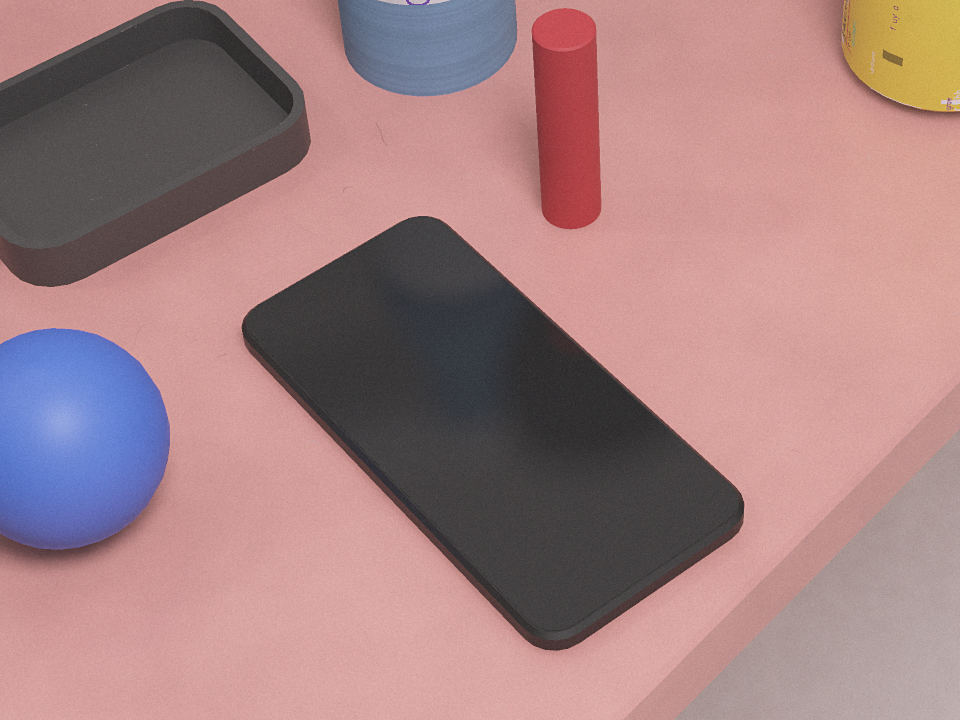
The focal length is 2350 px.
I'm trying to figure out how much farther back the tray seen at (138, 139) is than the ball seen at (76, 438). Any idea?
a) 40.9 cm
b) 14.9 cm
c) 24.7 cm
d) 67.7 cm
b
What's the distance from my viewpoint to the cylinder seen at (567, 117)?
a) 70.7 cm
b) 34.6 cm
c) 294.9 cm
d) 144.4 cm
a
Find the depth of the phone seen at (494, 431).
a) 105.1 cm
b) 162.1 cm
c) 68.1 cm
d) 44.2 cm
c
